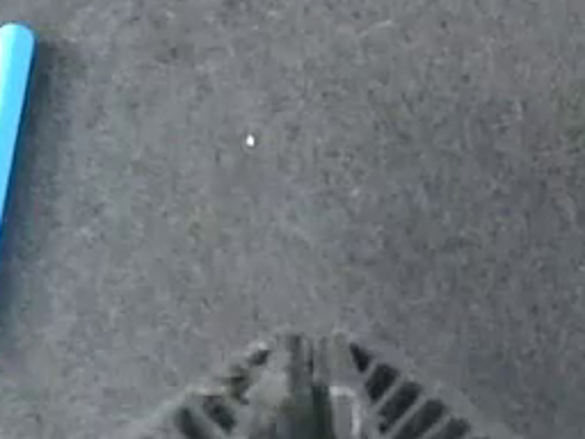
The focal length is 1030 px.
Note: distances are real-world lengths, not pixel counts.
distance from pixel column 259, row 312 to pixel column 524, row 289 is roughly 0.037 meters
Along the camera's viewing axis, pixel column 577, row 330 is 0.138 meters out.
Along the camera's viewing axis, pixel column 453, row 21 is 0.142 meters out.
